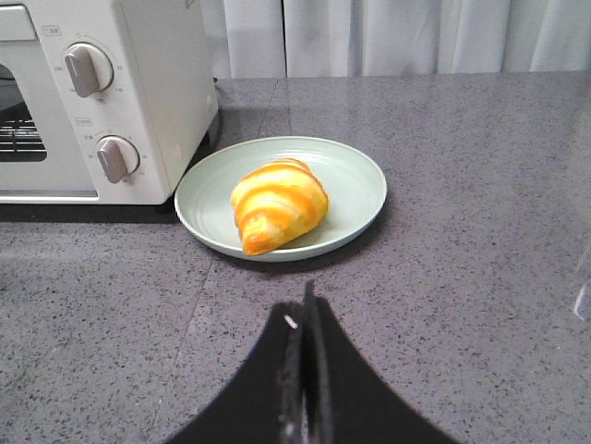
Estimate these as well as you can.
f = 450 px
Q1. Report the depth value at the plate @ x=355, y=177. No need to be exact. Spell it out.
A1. forty-five centimetres

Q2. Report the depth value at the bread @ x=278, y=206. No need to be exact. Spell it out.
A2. thirty-five centimetres

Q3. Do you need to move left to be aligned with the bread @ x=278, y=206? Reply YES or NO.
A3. YES

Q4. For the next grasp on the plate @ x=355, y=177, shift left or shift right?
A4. right

